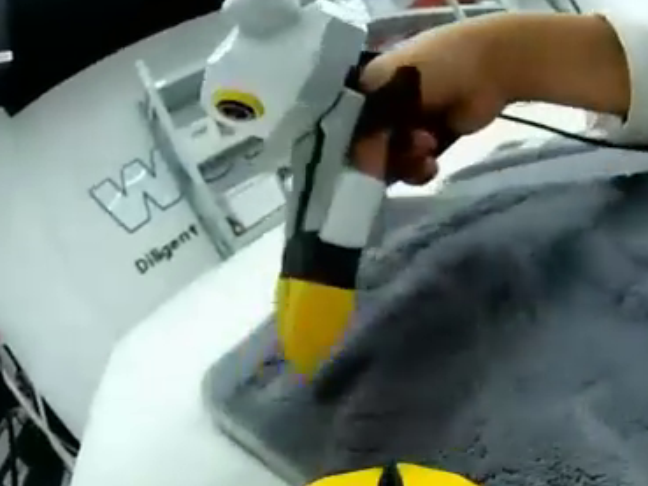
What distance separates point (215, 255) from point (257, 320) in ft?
7.963

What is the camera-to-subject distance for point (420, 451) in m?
0.118

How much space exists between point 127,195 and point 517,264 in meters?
2.743

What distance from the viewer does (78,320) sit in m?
2.089

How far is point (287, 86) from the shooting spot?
160 millimetres

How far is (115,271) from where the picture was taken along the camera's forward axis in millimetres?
2314

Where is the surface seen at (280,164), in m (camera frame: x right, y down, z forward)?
(-0.364, -0.643, 2.976)

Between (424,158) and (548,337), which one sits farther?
(424,158)

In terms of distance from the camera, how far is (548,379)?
11.4 cm

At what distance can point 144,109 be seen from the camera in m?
2.526

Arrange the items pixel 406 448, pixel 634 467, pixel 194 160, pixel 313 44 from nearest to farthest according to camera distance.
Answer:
1. pixel 634 467
2. pixel 406 448
3. pixel 313 44
4. pixel 194 160

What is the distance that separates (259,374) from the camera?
9.74 inches

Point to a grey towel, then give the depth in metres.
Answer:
(569, 321), 0.133 metres

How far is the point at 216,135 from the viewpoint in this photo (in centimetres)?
228.4

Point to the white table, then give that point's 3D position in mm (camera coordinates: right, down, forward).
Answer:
(165, 479), at (-110, 145, 191)

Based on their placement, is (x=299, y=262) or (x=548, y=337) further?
(x=299, y=262)

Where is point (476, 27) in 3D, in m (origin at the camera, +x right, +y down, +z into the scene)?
(0.079, -0.128, 0.175)

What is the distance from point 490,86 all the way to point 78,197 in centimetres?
276.5

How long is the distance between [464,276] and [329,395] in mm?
106
